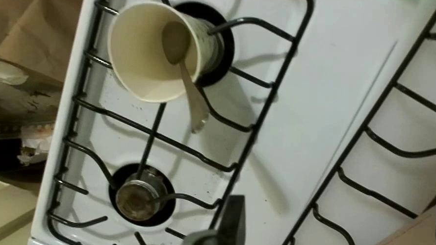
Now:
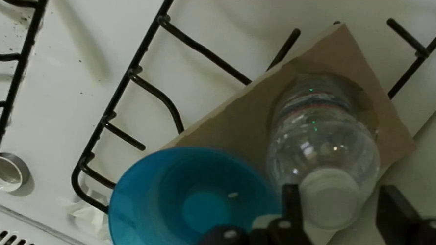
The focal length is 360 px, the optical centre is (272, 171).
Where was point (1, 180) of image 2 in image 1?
out of view
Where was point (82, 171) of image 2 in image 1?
out of view
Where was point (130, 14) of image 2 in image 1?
[308, 166]
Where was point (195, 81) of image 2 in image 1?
[360, 212]
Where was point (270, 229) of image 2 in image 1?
on the gripper
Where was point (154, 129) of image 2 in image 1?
out of view
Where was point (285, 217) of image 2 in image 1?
on the gripper
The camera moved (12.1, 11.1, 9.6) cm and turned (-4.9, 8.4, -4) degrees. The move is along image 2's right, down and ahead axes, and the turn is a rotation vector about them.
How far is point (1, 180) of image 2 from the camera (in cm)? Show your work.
Match in image 1: out of view, so can't triangulate
Depth by eye: about 42.4 cm
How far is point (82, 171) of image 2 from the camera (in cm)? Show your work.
Match in image 1: out of view, so can't triangulate
Depth by eye: about 41.6 cm
